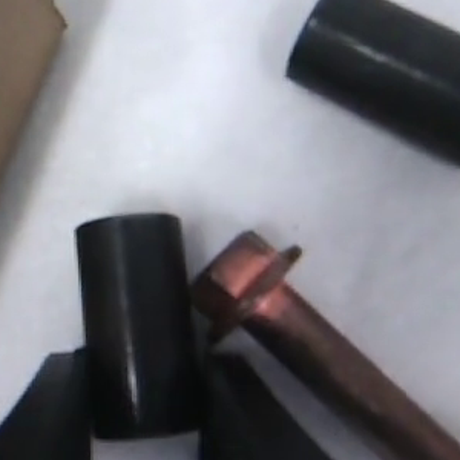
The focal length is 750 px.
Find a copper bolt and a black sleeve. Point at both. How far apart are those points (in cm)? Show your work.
Copper bolt: at (368, 402), depth ≈ 10.4 cm
Black sleeve: at (137, 319), depth ≈ 10.8 cm
Gap across the image ≈ 3.3 cm
Depth gap = 10.8 - 10.4 = 0.4 cm
Total distance = √(gap across the image² + depth gap²) = √(3.3² + 0.4²) = 3.3 cm
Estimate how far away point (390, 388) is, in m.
0.106
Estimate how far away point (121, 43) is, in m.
0.125
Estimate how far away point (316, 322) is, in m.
0.108
